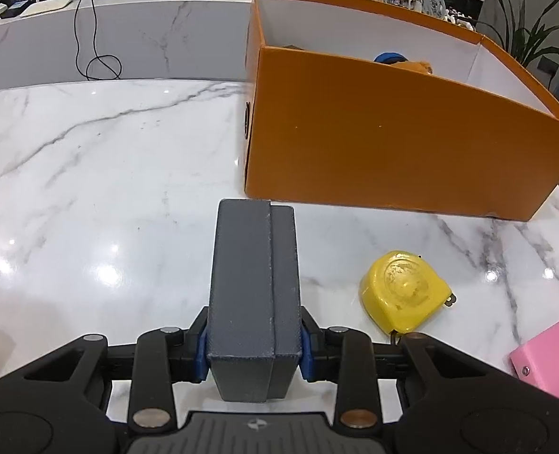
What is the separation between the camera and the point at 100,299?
19.2cm

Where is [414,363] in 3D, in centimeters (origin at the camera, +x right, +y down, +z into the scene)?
(3.5, 3.5, 8.2)

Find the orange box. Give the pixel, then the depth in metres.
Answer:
(397, 141), 0.224 metres

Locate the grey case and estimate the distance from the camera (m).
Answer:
(254, 288), 0.119 m

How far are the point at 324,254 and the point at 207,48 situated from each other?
3.598 feet

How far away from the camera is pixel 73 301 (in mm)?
187

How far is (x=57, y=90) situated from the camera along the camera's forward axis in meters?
0.34

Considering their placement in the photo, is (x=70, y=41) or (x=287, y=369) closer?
(x=287, y=369)

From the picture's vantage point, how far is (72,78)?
3.543ft

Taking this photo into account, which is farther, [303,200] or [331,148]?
[303,200]

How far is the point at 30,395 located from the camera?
0.182ft

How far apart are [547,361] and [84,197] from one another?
0.36m

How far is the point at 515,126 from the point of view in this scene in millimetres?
212

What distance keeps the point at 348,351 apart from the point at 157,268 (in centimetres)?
15.5

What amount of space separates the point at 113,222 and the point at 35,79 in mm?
1284

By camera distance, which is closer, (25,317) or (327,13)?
(25,317)

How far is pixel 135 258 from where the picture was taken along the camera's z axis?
0.705ft

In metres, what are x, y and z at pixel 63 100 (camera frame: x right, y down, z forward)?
(-0.241, -0.145, 0.325)

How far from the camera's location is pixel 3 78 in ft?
3.25
